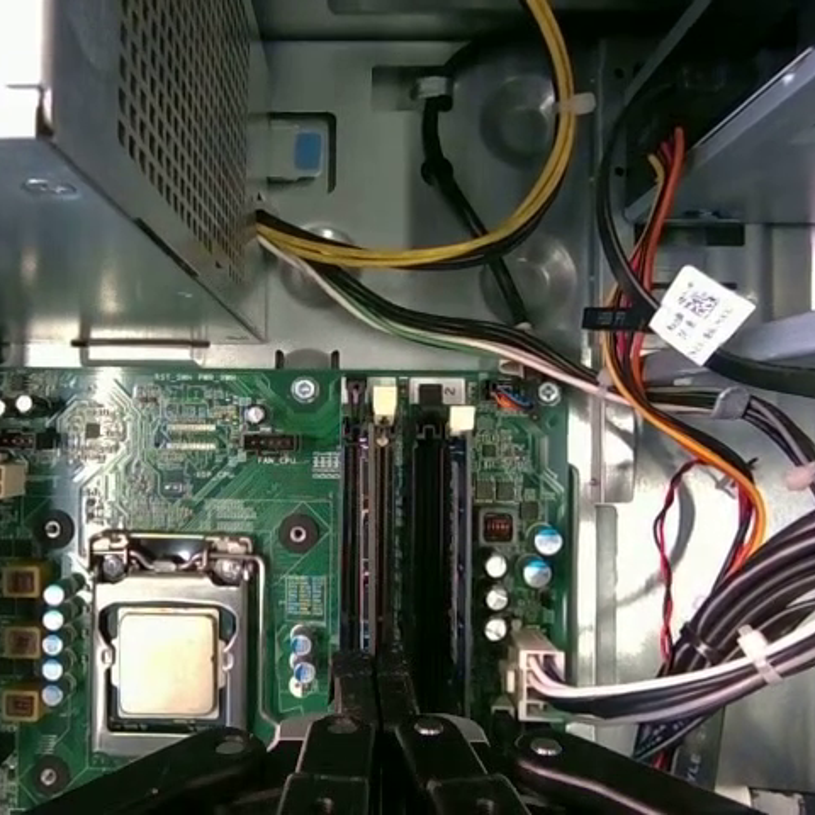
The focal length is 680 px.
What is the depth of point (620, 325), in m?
0.17
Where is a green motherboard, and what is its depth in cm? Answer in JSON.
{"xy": [60, 573], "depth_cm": 20.3}
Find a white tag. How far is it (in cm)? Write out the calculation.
Location: (698, 314)
Edges: (666, 295), (729, 337)
Apparent size = sqrt((729 - 666)^2 + (337 - 295)^2) = 76 px
True size ≈ 1.3 cm
Depth = focal length * true size / apparent size = 680 * 1.3 / 76 = 11.6 cm
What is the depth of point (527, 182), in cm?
21.1
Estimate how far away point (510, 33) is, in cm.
20.9
